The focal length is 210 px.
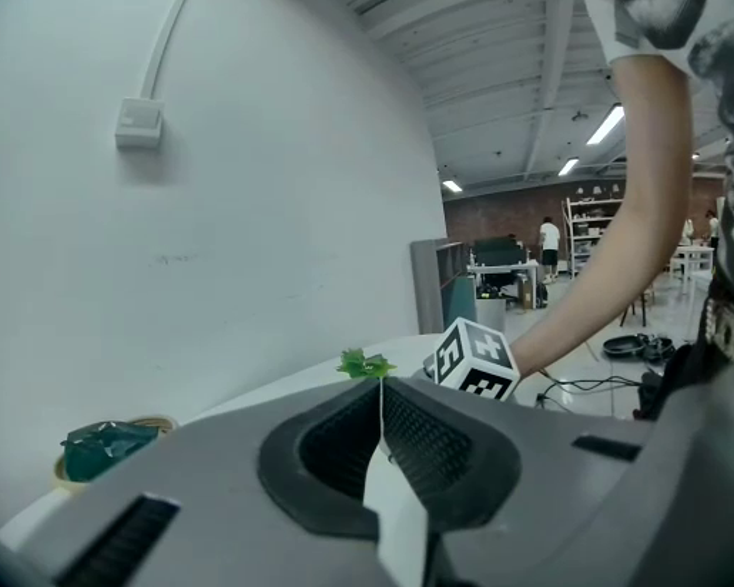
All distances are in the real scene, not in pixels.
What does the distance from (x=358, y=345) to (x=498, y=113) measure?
318.9cm

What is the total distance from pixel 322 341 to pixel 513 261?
11.328 feet

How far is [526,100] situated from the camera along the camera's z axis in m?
1.550

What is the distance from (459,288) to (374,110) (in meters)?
1.237

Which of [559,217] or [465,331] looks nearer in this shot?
[465,331]

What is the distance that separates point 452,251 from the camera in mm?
1411

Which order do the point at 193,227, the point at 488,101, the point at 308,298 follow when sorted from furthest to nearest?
the point at 488,101 → the point at 308,298 → the point at 193,227

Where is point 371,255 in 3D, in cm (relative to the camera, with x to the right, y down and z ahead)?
(1.7, -15.3, 85.8)

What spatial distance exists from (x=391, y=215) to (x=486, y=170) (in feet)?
12.400

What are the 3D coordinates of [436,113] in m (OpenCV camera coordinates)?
(0.842, -2.182, 2.005)

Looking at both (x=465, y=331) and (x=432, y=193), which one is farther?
(x=432, y=193)

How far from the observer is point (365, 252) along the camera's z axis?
2.717 feet

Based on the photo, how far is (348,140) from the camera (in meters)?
0.727

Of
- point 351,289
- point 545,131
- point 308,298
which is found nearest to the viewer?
point 308,298

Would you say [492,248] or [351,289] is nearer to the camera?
[351,289]

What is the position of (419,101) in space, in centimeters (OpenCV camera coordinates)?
(47.1, -173.8, 147.7)

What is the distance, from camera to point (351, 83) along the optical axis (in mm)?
720

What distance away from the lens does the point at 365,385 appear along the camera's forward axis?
0.335 ft

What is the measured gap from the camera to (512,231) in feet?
12.176

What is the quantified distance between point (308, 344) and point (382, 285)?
436 millimetres

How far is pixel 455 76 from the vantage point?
1.365 m

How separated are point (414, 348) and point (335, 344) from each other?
25.4 centimetres

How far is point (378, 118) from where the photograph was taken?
2.969ft
